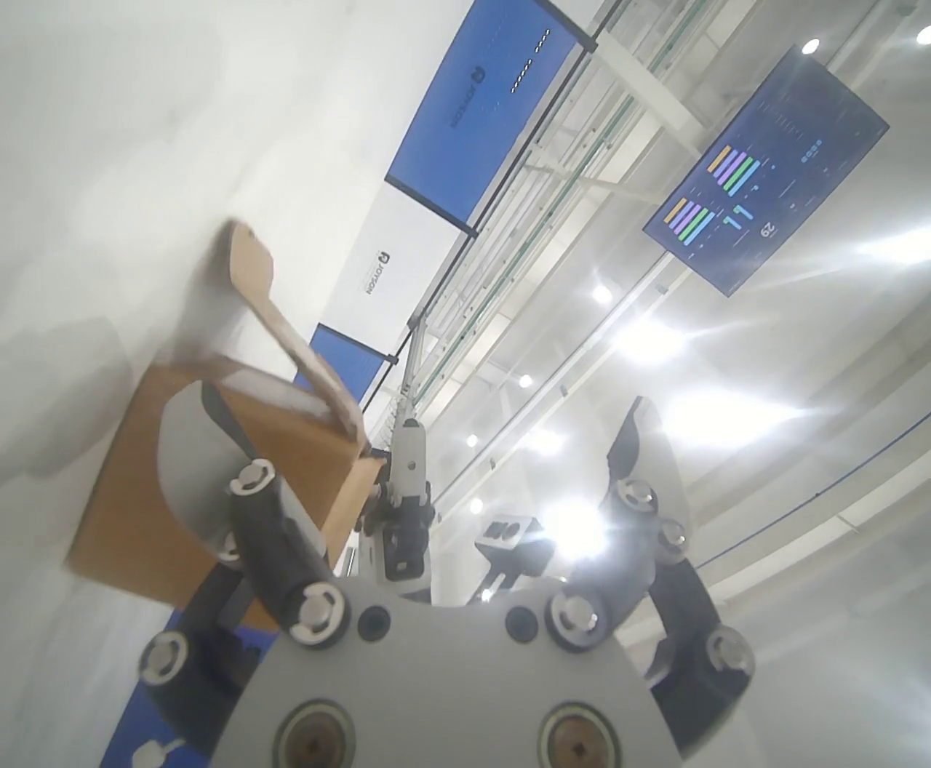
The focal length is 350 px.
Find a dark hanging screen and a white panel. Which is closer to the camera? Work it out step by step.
Dark hanging screen: at (764, 168), depth: about 242.2 cm
White panel: at (393, 255), depth: about 308.8 cm
Depths: 242.2 < 308.8
Answer: dark hanging screen
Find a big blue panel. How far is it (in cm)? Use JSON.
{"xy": [487, 109], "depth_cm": 251.9}
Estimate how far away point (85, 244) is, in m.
0.064
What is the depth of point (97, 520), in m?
0.113
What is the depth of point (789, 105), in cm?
221.1
